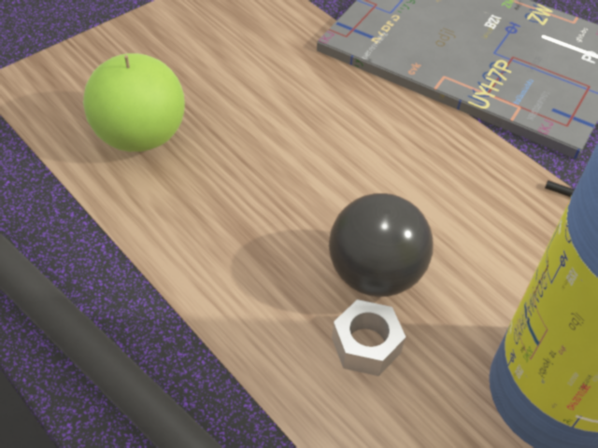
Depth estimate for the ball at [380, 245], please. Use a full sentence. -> The camera is separated from the ball at [380, 245] by 0.455 meters.
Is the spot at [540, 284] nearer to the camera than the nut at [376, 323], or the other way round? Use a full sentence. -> Of the nut at [376, 323] and the spot at [540, 284], the camera is closer to the spot at [540, 284].
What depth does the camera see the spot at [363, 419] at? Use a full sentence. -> Seen from the camera, the spot at [363, 419] lies at a depth of 0.449 meters.
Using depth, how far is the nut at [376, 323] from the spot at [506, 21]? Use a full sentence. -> The distance separating the nut at [376, 323] and the spot at [506, 21] is roughly 0.343 meters.
